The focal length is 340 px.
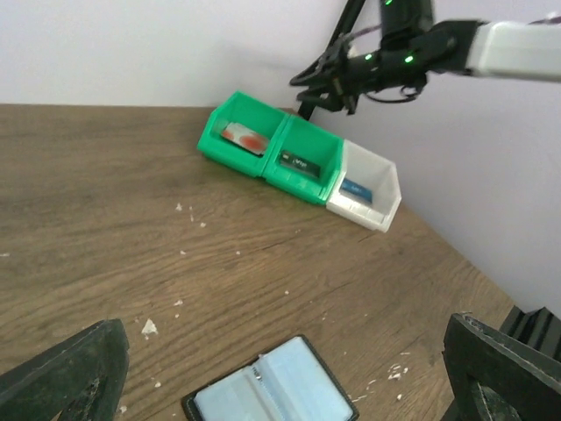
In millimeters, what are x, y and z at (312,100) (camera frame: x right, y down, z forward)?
(48, -189, 575)

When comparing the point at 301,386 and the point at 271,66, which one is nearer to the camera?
the point at 301,386

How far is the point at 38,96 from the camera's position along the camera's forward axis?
0.546m

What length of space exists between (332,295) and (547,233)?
46.7 cm

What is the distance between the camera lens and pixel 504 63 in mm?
384

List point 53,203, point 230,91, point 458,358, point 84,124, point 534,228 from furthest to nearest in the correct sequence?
point 230,91, point 534,228, point 84,124, point 53,203, point 458,358

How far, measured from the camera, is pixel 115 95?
625 mm

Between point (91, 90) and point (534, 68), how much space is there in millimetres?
650

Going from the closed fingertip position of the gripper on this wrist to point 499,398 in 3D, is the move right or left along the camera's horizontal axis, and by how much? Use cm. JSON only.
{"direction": "right", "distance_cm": 4.8}

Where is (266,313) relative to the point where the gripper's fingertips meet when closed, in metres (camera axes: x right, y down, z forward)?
(-0.021, 0.087, 0.322)

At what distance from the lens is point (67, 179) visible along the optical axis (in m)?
0.456

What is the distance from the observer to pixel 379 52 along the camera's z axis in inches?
19.33

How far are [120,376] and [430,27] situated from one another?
1.772 ft

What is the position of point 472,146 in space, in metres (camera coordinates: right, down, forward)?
(0.391, -0.138, 0.706)

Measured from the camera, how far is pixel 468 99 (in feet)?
2.280

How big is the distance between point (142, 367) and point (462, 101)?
28.93 inches

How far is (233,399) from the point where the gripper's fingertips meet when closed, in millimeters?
268

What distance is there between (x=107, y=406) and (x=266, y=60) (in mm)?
812

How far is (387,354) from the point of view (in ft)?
1.441

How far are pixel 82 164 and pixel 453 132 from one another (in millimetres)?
700

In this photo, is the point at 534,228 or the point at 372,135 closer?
the point at 534,228

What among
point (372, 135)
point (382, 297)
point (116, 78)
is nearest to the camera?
point (382, 297)

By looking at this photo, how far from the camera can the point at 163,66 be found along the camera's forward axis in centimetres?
64.4

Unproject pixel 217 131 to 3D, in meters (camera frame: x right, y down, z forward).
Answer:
(-0.124, -0.154, 0.644)

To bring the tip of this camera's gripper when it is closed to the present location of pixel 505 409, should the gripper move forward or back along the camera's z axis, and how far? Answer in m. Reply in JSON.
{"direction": "back", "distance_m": 0.018}

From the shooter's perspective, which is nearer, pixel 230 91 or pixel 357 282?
pixel 357 282

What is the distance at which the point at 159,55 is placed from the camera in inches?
24.59
